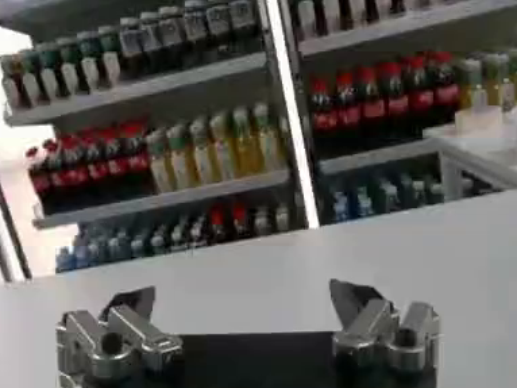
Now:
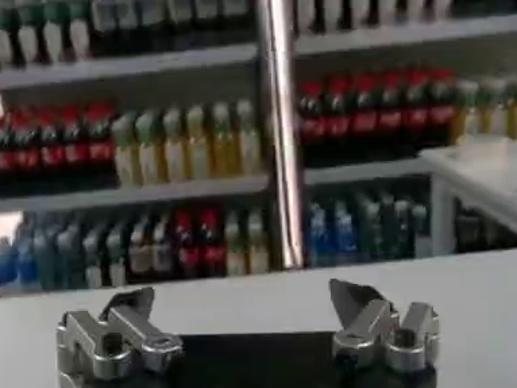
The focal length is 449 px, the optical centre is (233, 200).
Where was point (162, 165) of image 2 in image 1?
[193, 169]
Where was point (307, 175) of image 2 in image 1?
[324, 165]
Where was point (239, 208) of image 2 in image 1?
[267, 203]
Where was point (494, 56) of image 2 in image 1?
[504, 31]
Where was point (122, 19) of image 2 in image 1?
[146, 45]
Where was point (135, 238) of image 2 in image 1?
[175, 237]
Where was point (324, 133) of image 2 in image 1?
[337, 124]
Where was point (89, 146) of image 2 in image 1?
[128, 159]
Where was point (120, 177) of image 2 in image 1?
[158, 184]
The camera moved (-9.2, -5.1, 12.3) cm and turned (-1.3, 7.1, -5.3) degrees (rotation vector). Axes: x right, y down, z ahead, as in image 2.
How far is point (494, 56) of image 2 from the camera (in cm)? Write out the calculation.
Same point in image 1: (504, 31)
Lens distortion: small
Corrected for the turn = (504, 31) rotated by (1.3, -7.1, 5.3) degrees = (449, 53)
Disparity in x = 449 - 494 = -45 px
Pixels from centre = 449 - 233 = 216 px
Depth = (focal length × move right - pixels from centre × move ahead) / disparity = (449 × (-9.2) - 216 × 12.3) / (-45) = (-4130.8 - 2656.8) / (-45) = -6787.6 / (-45) = 150.8 cm
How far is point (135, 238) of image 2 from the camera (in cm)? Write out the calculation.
Same point in image 1: (175, 237)
Lens distortion: small
Corrected for the turn = (175, 237) rotated by (1.3, -7.1, 5.3) degrees = (115, 219)
Disparity in x = 115 - 135 = -20 px
Pixels from centre = 115 - 233 = -118 px
Depth = (focal length × move right - pixels from centre × move ahead) / disparity = (449 × (-9.2) - (-118) × 12.3) / (-20) = (-4130.8 - (-1451.4)) / (-20) = -2679.4 / (-20) = 134.0 cm
